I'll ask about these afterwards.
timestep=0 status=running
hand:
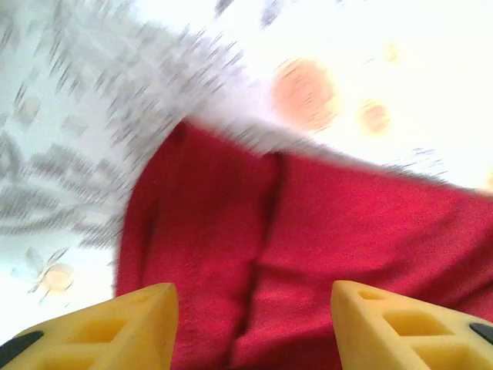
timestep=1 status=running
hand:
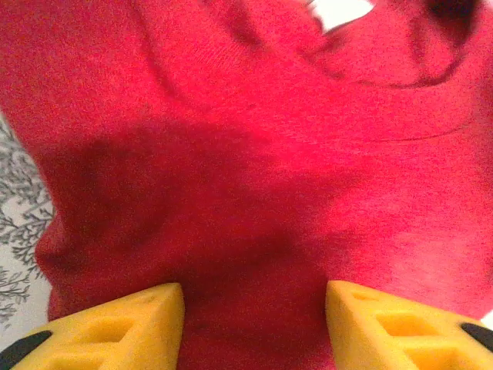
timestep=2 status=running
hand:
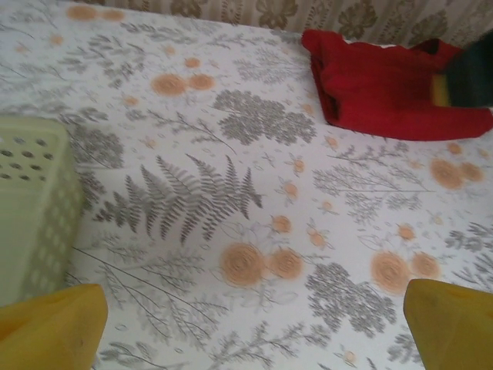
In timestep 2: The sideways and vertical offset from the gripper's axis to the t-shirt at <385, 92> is 172 mm right and 12 mm up.
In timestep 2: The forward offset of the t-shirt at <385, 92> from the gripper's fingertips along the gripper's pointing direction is 327 mm.
